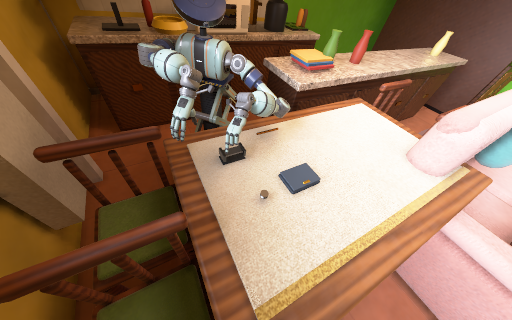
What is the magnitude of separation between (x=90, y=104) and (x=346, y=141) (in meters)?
2.988

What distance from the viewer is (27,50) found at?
1.362m

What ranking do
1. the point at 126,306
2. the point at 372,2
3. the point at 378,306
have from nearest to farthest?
the point at 126,306
the point at 378,306
the point at 372,2

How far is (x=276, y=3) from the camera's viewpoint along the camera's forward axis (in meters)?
2.012

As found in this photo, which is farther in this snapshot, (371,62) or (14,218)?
(371,62)

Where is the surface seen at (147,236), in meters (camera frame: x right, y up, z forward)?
(-0.299, -0.211, 0.504)

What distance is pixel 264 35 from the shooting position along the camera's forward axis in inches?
80.86

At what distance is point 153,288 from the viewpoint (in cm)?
73.0

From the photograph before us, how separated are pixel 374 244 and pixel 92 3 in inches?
127.72

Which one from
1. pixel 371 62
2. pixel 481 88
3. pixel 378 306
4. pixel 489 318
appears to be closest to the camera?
pixel 489 318

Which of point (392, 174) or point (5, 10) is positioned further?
point (5, 10)

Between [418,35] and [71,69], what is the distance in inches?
208.54

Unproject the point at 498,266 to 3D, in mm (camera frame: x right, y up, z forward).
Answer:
(1144, -502, 862)

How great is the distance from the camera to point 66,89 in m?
1.795

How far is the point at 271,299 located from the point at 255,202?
0.341 m

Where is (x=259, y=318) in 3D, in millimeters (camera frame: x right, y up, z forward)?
(10, -462, 533)

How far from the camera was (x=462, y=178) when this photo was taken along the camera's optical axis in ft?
3.544

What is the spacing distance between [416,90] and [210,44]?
282.2 cm

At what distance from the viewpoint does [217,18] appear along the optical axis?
937 mm

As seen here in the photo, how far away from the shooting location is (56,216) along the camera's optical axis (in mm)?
980

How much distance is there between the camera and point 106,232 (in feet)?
2.790

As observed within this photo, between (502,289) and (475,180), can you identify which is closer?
(502,289)

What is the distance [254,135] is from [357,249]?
75.4 centimetres
